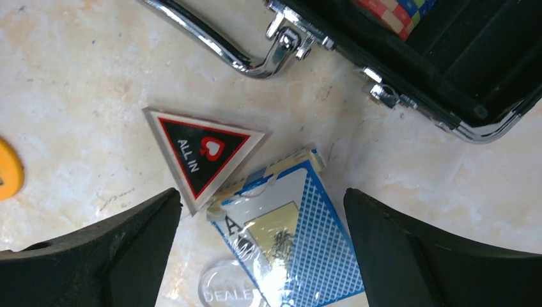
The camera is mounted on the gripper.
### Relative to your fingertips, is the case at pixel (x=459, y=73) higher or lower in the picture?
Higher

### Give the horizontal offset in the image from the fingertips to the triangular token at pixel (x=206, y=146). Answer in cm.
3.4 to the left

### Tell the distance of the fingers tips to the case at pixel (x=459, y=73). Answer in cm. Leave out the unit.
11.3

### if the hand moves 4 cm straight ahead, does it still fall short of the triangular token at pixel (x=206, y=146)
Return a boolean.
False

